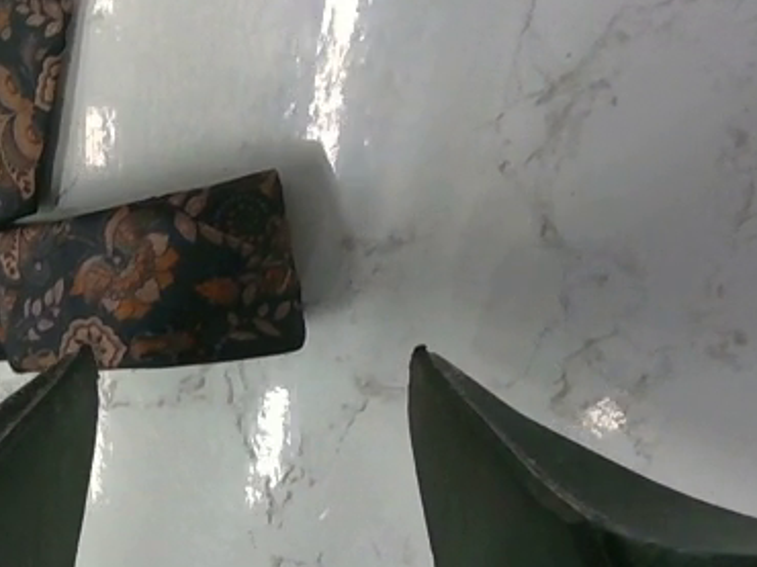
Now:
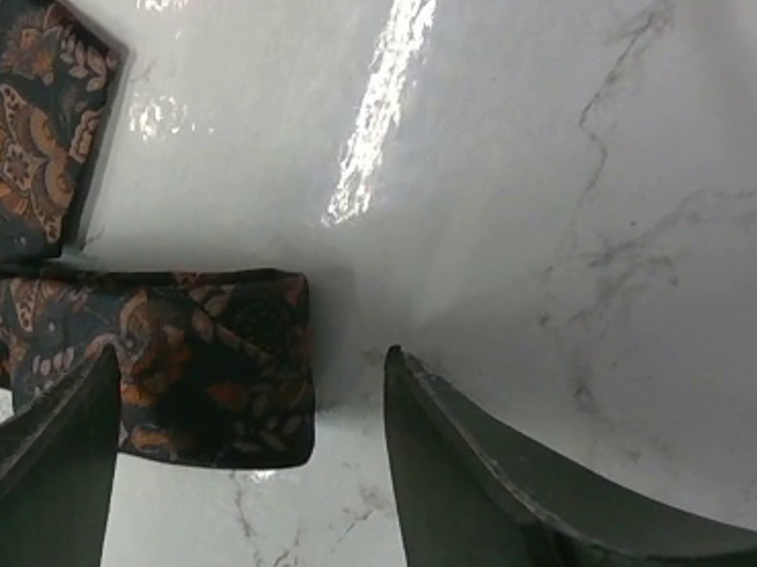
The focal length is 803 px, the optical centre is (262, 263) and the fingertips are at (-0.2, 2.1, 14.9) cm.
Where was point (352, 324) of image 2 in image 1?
[327, 215]
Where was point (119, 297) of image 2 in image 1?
[102, 217]
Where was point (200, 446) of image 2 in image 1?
[197, 343]
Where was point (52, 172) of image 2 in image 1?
[20, 126]
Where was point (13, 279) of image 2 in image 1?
out of view
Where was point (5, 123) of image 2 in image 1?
out of view
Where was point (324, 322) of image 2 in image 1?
[300, 217]
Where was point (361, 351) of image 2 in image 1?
[338, 240]
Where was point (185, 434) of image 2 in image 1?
[181, 335]
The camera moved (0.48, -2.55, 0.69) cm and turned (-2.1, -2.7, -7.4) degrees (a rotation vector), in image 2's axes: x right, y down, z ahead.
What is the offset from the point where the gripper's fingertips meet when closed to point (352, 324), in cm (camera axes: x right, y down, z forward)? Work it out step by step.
Same point in image 1: (327, 215)
Lens distortion: small
With the camera's turn undone = (327, 215) rotated by (2.1, 2.7, 7.4) degrees = (373, 196)
Shift in y = 196 - 324 = -128 px
Pixels from centre = 196 - 263 = -67 px
Depth = (focal length * move down - pixels from centre * move ahead) / shift = (803 * (-2.55) - (-67) * 0.69) / (-128) = (-2047.65 - (-46.23)) / (-128) = -2001.42 / (-128) = 15.6 cm
Right of the camera = (x - centre x) * depth / focal length = (352 - 262) * 15.6 / 803 = 1.7 cm
Down from the camera = (y - centre y) * depth / focal length = (324 - 263) * 15.6 / 803 = 1.2 cm
Offset = (right, down, depth) - fingertips = (1.7, 1.2, 15.6) - (-0.2, 2.1, 14.9) = (1.9, -0.9, 0.7) cm
Between the fingers? maybe
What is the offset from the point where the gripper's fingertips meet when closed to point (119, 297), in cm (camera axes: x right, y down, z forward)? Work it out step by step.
Same point in image 1: (102, 217)
Lens distortion: small
With the camera's turn undone = (102, 217) rotated by (2.1, 2.7, 7.4) degrees = (150, 170)
Shift in y = 170 - 297 = -127 px
Pixels from centre = 170 - 263 = -93 px
Depth = (focal length * move down - pixels from centre * move ahead) / shift = (803 * (-2.55) - (-93) * 0.69) / (-127) = (-2047.65 - (-64.17)) / (-127) = -1983.48 / (-127) = 15.6 cm
Right of the camera = (x - centre x) * depth / focal length = (119 - 262) * 15.6 / 803 = -2.8 cm
Down from the camera = (y - centre y) * depth / focal length = (297 - 263) * 15.6 / 803 = 0.7 cm
Offset = (right, down, depth) - fingertips = (-2.8, 0.7, 15.6) - (-0.2, 2.1, 14.9) = (-2.6, -1.4, 0.7) cm
Between the fingers? no
